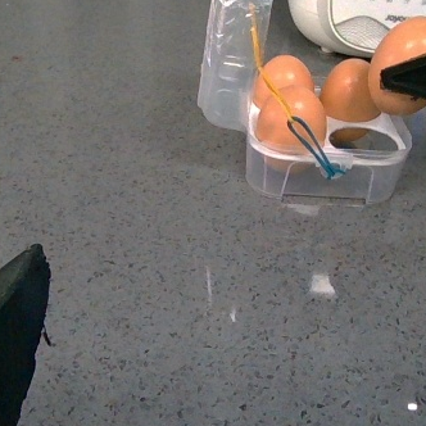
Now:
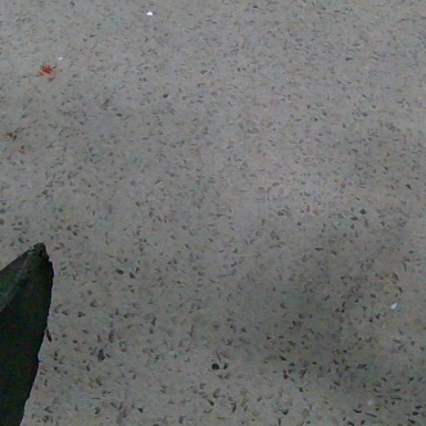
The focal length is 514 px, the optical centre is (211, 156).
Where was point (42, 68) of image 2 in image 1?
[13, 58]
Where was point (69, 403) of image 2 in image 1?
[27, 150]
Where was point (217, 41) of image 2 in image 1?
[115, 49]
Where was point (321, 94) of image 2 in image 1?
[171, 64]
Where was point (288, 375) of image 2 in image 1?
[141, 140]
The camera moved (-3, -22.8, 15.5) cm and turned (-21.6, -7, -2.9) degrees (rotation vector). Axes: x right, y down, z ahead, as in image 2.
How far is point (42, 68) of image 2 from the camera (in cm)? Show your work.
Same point in image 1: (13, 58)
Lens distortion: small
With the camera's turn undone = (13, 58) rotated by (21.6, 7, 2.9) degrees = (68, -171)
Parallax in y = -171 - 68 = -239 px
Pixels from centre = -171 - 156 = -327 px
Depth = (focal length · move down - pixels from centre · move ahead) / parallax = (514 · (-22.8) - (-327) · 15.5) / (-239) = (-11719.2 - (-5068.5)) / (-239) = -6650.7 / (-239) = 27.8 cm
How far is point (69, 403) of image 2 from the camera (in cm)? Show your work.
Same point in image 1: (27, 150)
Lens distortion: small
With the camera's turn undone = (27, 150) rotated by (21.6, 7, 2.9) degrees = (90, -59)
Parallax in y = -59 - 403 = -462 px
Pixels from centre = -59 - 156 = -215 px
Depth = (focal length · move down - pixels from centre · move ahead) / parallax = (514 · (-22.8) - (-215) · 15.5) / (-462) = (-11719.2 - (-3332.5)) / (-462) = -8386.7 / (-462) = 18.2 cm
